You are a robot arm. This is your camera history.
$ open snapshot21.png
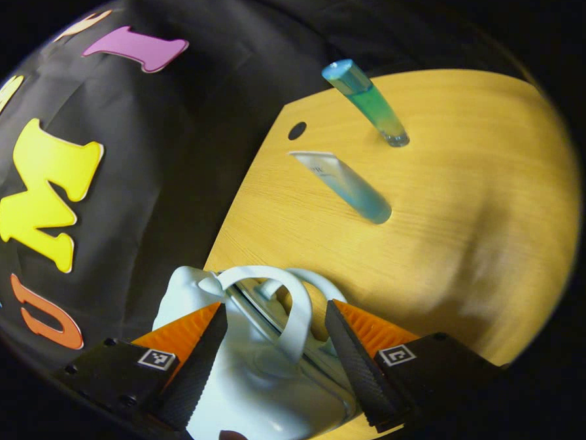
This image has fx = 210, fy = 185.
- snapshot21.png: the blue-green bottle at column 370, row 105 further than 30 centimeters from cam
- no
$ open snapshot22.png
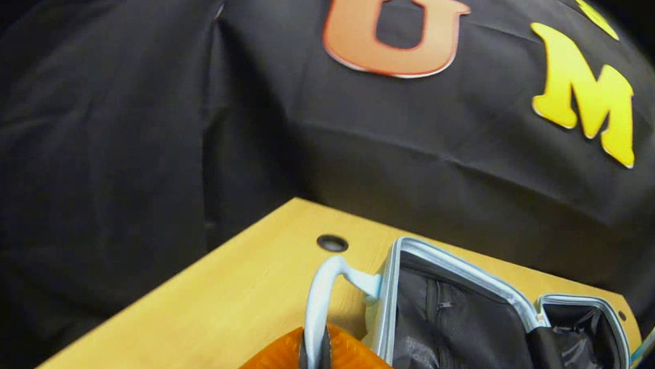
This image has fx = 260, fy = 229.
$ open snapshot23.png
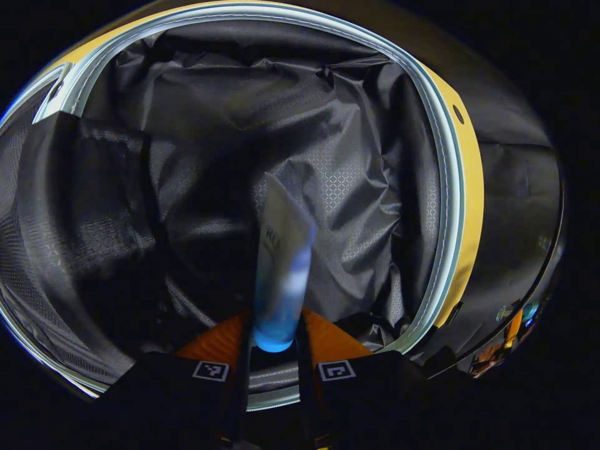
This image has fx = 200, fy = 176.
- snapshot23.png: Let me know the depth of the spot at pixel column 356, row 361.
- 6.7 centimeters.
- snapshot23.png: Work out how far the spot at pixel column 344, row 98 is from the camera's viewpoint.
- Around 13.9 centimeters.
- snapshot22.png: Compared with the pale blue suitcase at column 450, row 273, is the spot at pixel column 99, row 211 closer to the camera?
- no
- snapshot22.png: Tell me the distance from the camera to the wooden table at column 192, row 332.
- About 17.4 centimeters.
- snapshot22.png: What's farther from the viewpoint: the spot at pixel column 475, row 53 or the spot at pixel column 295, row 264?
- The spot at pixel column 475, row 53 is deeper.
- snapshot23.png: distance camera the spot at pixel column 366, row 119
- I'd say 15.1 centimeters.
